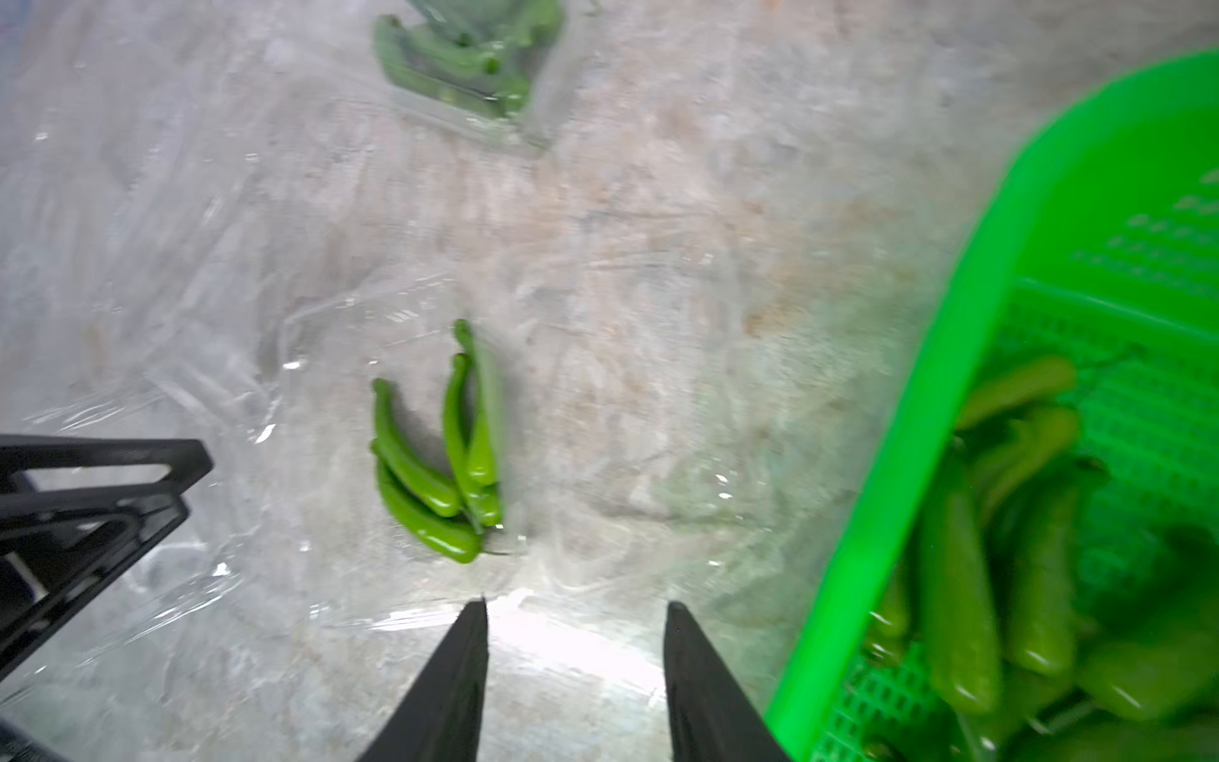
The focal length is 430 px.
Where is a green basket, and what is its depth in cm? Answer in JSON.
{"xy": [1085, 276], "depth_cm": 19.9}
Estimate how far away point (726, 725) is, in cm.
6.3
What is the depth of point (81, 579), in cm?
14.8
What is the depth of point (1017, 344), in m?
0.211
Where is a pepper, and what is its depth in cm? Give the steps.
Pixel: (433, 487)
Edge pixels: (374, 404), (447, 517)
Span in pixels = sqrt((447 - 374)^2 + (517 - 404)^2) = 135 px
True span ≈ 8.6 cm
Depth = focal length * true span / span in pixels = 430 * 8.6 / 135 = 27.4 cm
